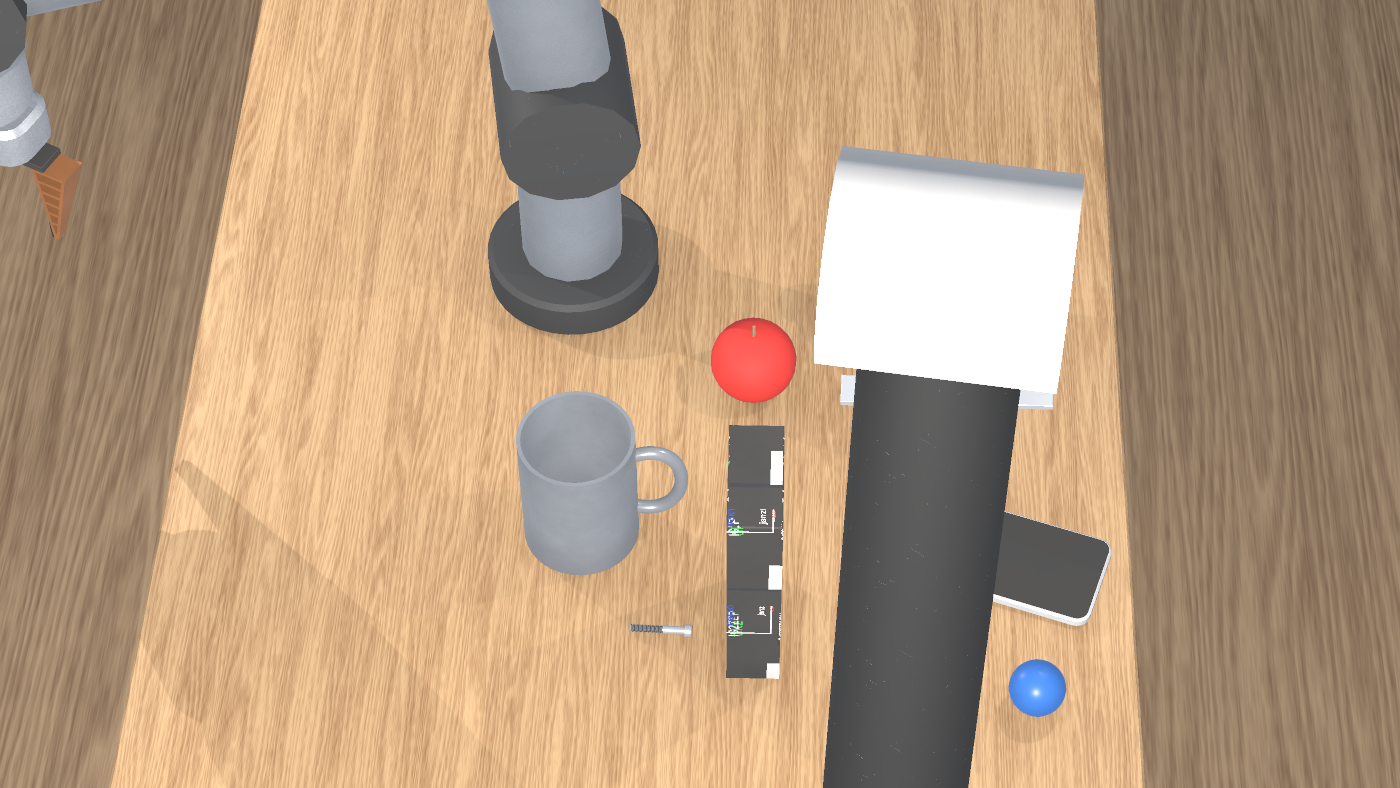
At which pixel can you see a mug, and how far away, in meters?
[589,509], 1.999 meters

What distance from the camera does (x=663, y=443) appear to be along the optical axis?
213.4cm

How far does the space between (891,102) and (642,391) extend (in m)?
0.364

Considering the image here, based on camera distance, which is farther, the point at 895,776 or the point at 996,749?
the point at 996,749

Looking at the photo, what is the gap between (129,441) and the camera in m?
2.933

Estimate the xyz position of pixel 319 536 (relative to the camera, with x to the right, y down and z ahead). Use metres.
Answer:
(-0.279, 0.104, 2.084)

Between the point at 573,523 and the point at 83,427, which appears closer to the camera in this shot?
the point at 573,523

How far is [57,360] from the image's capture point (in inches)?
118.09

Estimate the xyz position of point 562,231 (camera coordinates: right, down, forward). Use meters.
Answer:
(-0.104, -0.122, 2.142)

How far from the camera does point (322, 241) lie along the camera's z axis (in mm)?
2261

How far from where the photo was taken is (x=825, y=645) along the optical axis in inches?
79.61

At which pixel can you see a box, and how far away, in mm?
(754, 550), 1881 mm

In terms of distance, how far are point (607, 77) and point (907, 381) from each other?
2.667 ft

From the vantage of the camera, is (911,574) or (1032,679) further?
(1032,679)

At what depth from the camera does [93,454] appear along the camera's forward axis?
9.588 ft

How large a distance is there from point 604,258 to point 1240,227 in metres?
1.138

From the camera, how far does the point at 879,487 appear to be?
132.7 cm

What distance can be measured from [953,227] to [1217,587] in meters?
1.653

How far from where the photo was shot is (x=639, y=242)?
2.211 metres
